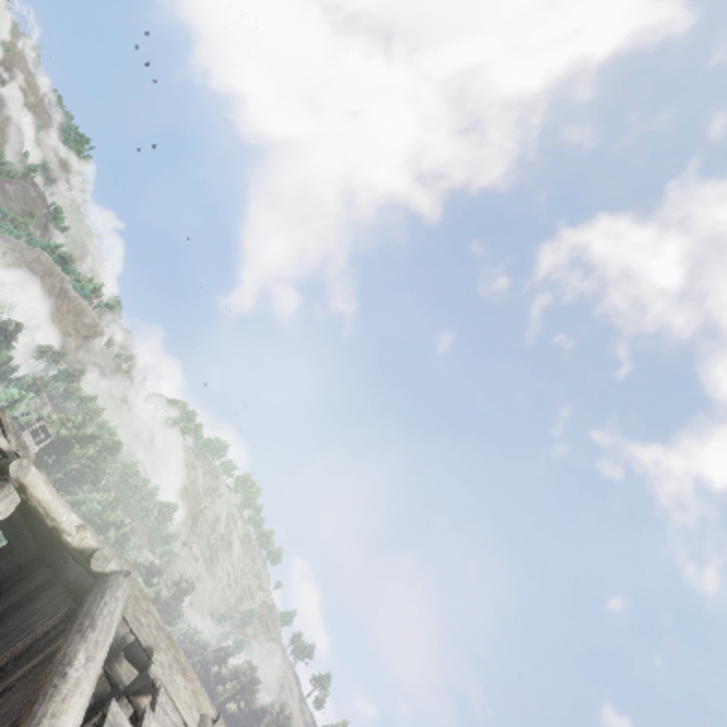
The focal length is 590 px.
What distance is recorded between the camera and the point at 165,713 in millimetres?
8717

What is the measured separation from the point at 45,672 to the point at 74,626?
0.57m

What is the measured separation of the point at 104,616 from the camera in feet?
26.9

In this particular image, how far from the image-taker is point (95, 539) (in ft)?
30.6

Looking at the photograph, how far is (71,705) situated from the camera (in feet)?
21.6

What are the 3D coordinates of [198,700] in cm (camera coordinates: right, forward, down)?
(-266, 969, 509)

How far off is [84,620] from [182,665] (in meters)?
2.20

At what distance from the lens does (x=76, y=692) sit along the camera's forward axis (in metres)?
6.78

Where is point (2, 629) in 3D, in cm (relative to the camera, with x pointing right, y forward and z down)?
(-600, 976, 429)

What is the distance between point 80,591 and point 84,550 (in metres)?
0.70

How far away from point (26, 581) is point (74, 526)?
4.07m

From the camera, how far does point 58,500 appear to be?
903cm

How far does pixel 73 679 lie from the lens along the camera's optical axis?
6.90 metres

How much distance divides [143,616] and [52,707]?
116 inches

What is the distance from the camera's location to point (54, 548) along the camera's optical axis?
12699mm

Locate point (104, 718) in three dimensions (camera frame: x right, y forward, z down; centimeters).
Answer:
(-315, 733, 413)

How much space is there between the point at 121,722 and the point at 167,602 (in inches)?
2647

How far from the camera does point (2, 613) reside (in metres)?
10.3
